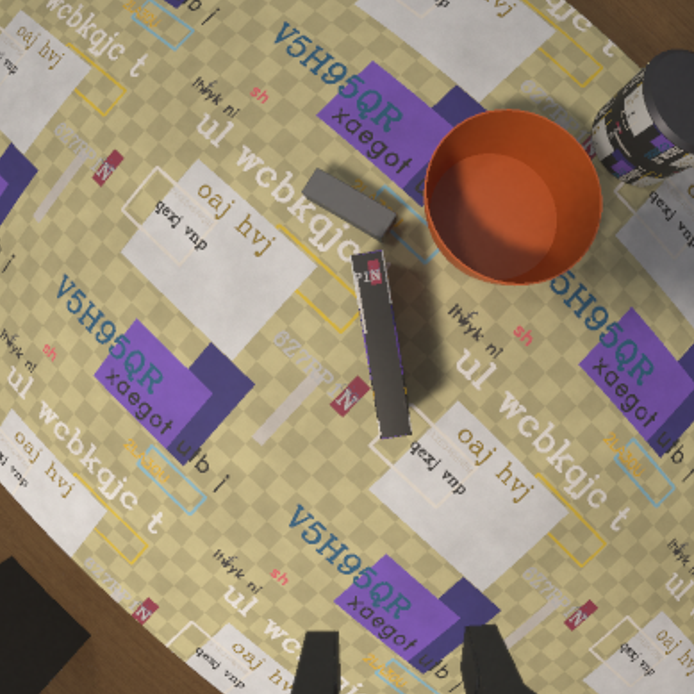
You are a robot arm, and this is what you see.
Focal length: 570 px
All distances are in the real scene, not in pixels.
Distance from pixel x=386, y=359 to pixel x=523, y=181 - 18.3 cm
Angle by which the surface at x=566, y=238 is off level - 84°
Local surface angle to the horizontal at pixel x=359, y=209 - 1°
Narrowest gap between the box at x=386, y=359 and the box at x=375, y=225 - 1.4 cm
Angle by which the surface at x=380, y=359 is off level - 0°
